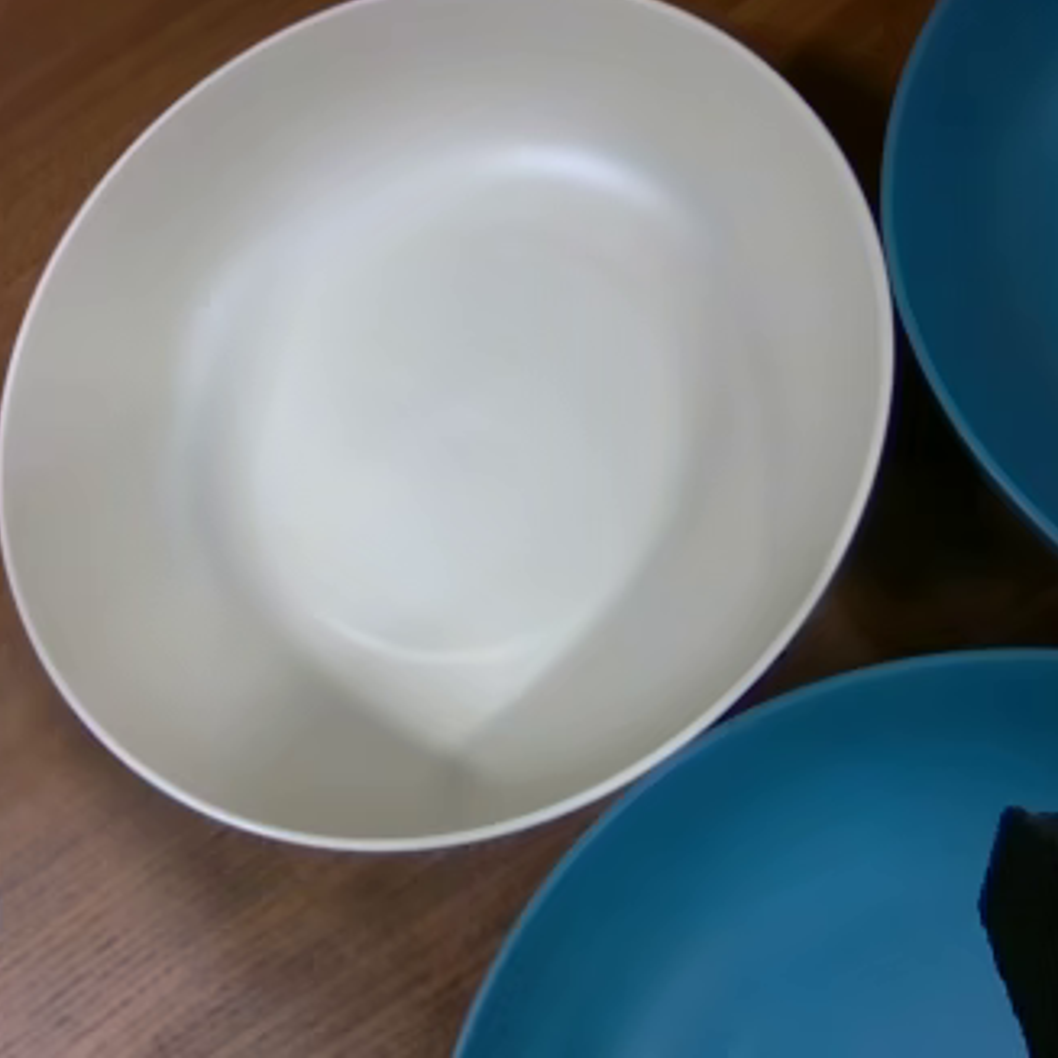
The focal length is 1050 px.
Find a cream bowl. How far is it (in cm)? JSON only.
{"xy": [454, 409], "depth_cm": 27.3}
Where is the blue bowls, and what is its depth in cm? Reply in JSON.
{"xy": [907, 862], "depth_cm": 20.6}
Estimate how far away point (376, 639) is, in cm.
25.7
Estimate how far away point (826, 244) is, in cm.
22.1
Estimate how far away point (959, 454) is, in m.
0.237
